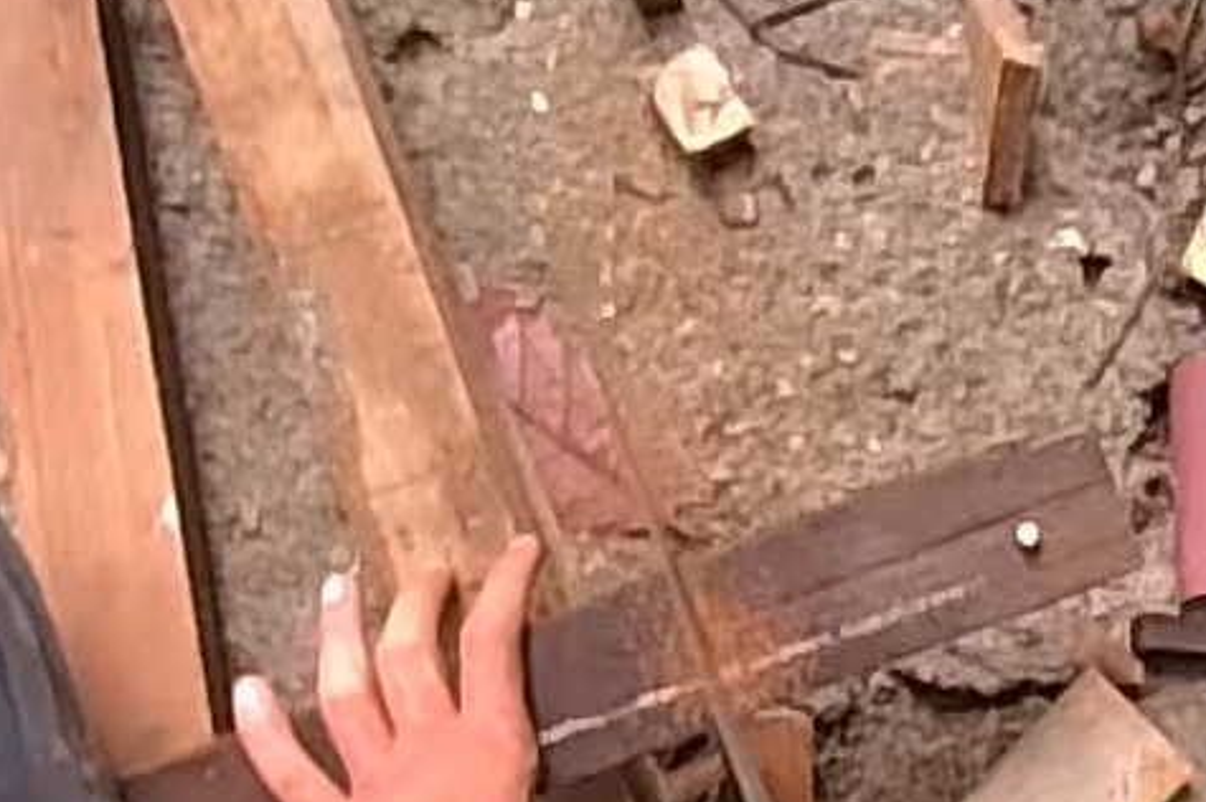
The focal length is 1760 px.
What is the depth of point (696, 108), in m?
0.695
